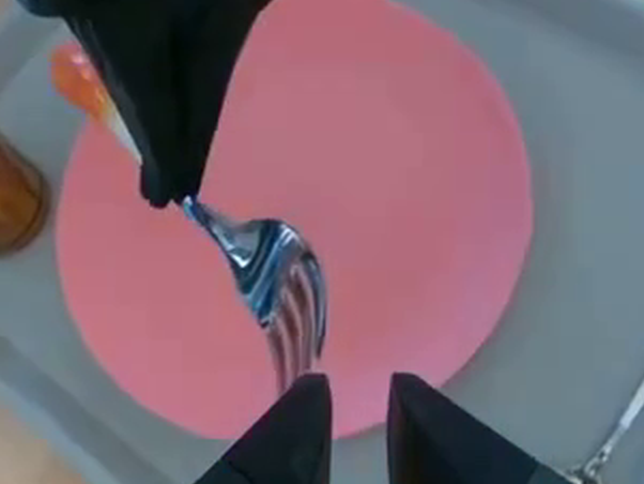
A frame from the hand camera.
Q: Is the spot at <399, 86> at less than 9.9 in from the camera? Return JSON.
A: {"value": false}
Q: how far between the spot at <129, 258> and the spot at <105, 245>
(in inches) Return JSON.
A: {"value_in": 0.6}
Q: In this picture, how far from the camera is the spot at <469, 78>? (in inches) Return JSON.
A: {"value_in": 14.5}
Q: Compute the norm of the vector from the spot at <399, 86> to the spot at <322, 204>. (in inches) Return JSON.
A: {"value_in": 3.0}
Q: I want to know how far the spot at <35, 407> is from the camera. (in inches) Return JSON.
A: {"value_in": 14.0}
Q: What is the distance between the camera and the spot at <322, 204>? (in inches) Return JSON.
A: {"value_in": 14.5}
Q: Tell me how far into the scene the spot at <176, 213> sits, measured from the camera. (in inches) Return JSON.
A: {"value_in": 15.1}
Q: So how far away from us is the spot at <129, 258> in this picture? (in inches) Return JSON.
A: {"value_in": 14.8}
